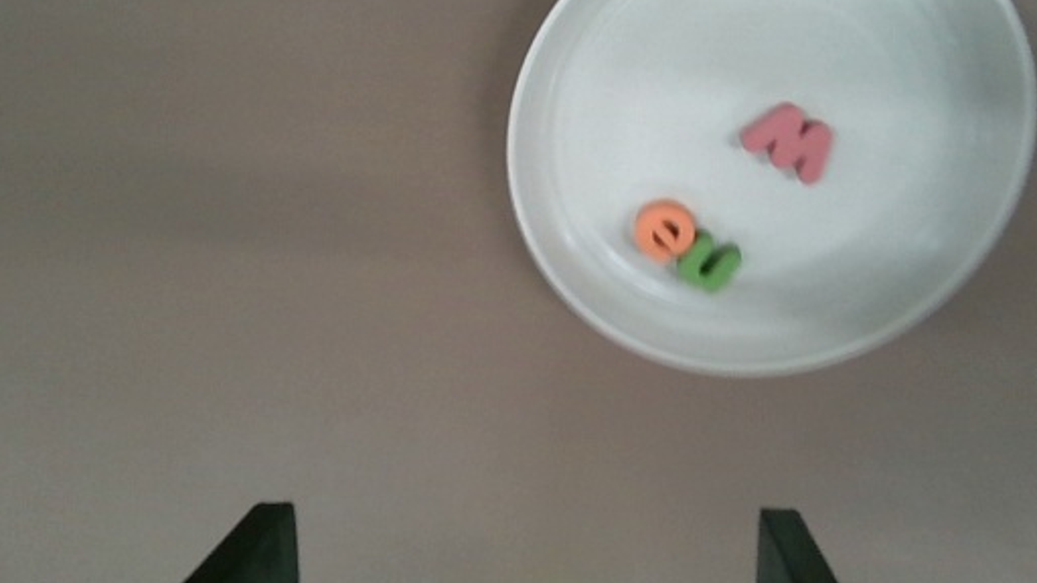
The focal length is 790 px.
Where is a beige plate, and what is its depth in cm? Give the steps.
Position in the image: (602, 15)
Opposite edges: (509, 129), (1035, 129)
Size in the image = 1035 - 509 = 526 px
Actual size: about 19.7 cm
Depth = focal length * actual size / size in the image = 790 * 19.7 / 526 = 29.6 cm
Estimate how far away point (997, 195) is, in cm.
30.6
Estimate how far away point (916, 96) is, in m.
0.304
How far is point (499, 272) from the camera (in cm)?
35.3
